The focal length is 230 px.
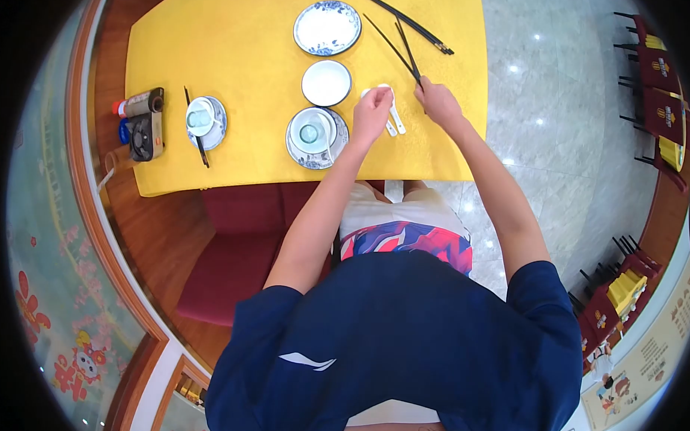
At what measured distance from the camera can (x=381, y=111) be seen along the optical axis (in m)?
0.39

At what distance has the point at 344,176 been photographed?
1.291 ft

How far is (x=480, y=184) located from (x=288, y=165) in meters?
0.47

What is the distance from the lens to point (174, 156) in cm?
59.7

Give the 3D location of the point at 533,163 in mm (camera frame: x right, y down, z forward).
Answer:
(1314, -375, 1172)

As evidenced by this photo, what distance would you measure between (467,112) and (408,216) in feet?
1.06

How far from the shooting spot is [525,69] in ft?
2.94

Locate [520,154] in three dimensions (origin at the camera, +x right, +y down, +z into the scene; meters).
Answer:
(1.164, -0.415, 1.151)

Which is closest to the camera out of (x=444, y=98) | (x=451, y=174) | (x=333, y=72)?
(x=444, y=98)

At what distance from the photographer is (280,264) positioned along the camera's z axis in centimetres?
35.9

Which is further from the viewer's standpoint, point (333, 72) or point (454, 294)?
point (333, 72)

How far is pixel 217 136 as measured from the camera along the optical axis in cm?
56.1

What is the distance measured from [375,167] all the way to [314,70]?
11.62 inches

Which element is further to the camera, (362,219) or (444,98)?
(362,219)

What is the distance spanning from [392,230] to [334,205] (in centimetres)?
19.9

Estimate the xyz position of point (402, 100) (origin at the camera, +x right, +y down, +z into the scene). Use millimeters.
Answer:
(139, -284, 502)

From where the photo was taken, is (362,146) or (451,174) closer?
(362,146)

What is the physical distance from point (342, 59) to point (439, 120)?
0.922 ft

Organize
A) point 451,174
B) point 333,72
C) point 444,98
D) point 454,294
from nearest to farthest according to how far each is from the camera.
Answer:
point 454,294
point 444,98
point 333,72
point 451,174

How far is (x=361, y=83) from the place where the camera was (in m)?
0.50

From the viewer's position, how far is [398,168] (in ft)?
1.90

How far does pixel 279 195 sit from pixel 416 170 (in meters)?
0.66

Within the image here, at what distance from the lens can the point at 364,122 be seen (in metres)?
0.40
